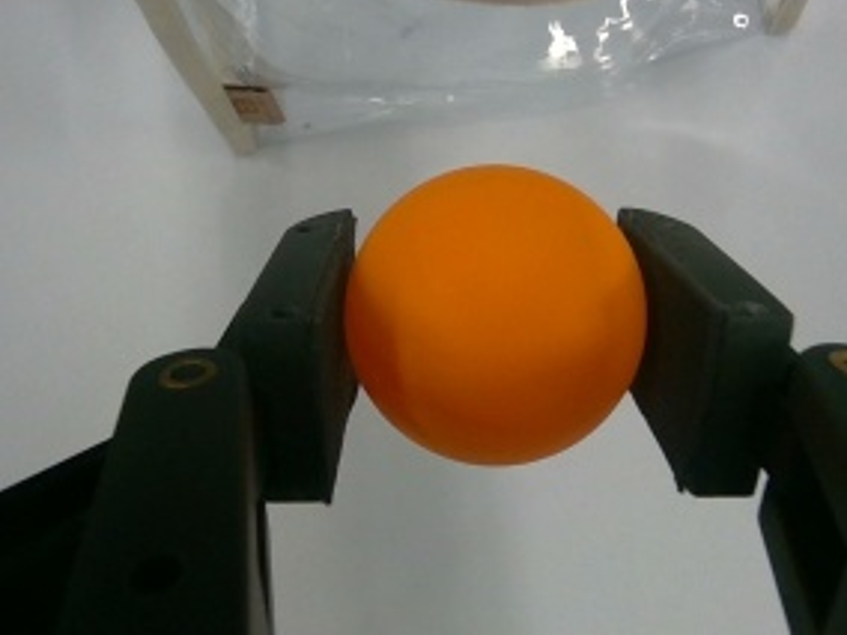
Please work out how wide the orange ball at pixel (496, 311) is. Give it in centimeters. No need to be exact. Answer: I'd say 4 centimeters.
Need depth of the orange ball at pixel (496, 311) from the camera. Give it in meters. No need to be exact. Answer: 0.08 meters.
